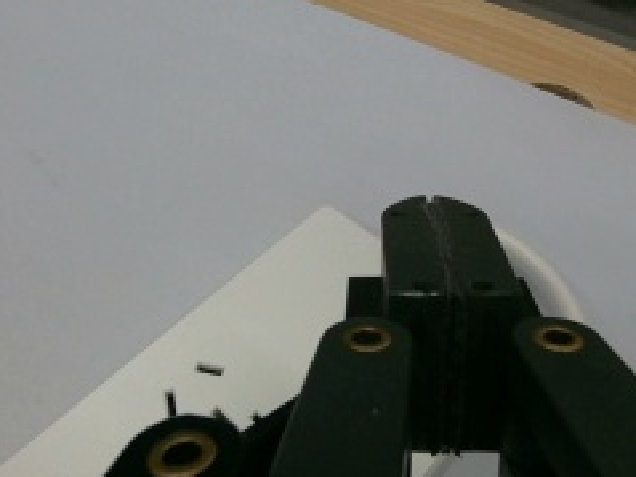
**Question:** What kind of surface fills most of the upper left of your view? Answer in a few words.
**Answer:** A plain, pale grey surface

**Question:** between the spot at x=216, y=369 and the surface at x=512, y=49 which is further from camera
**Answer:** surface at x=512, y=49

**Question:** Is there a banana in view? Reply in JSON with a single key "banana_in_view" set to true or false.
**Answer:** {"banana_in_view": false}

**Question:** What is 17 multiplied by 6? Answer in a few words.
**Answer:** One hundred and two

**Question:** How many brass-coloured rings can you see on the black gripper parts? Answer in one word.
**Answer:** Three

